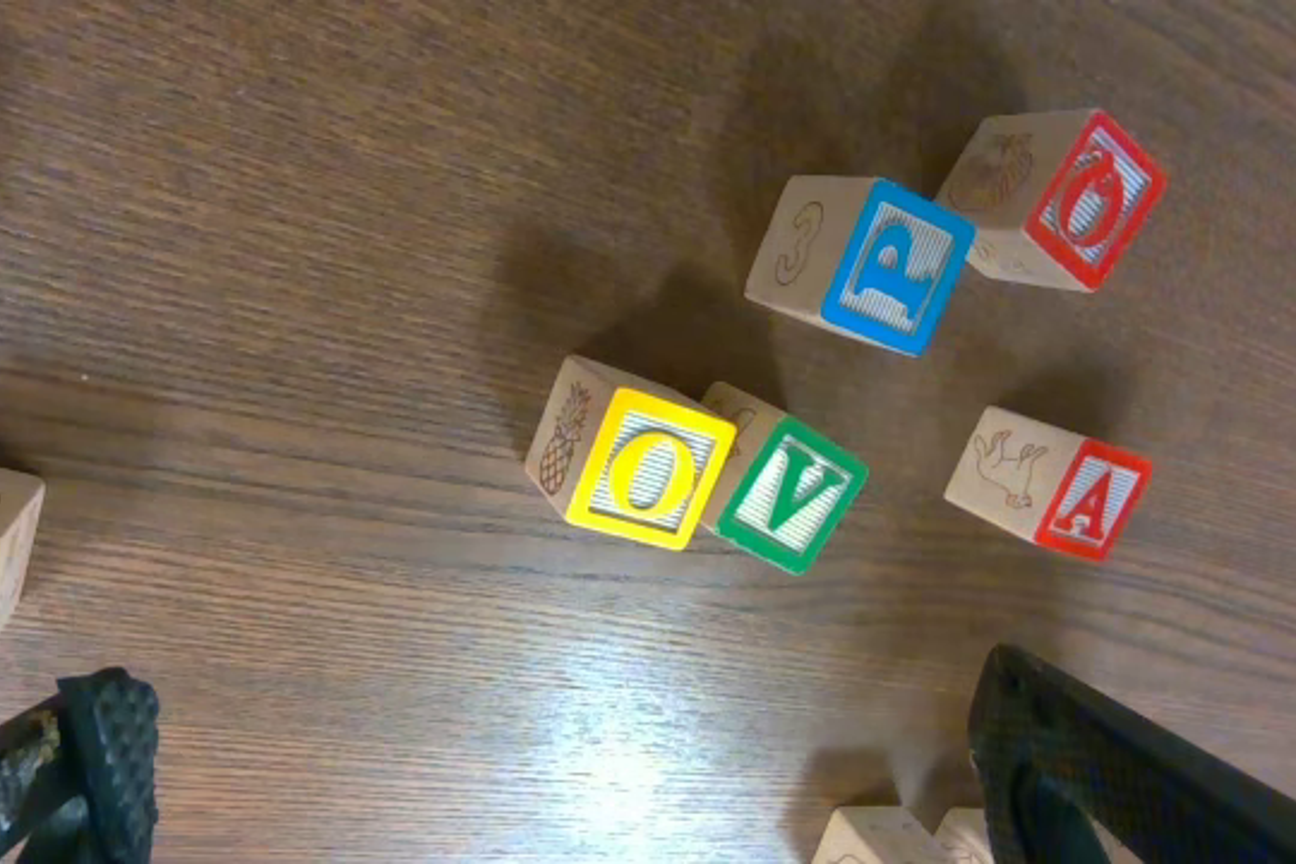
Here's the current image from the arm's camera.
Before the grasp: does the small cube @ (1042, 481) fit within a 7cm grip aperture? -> Yep.
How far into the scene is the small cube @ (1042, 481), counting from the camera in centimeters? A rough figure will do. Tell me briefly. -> Its depth is about 20cm.
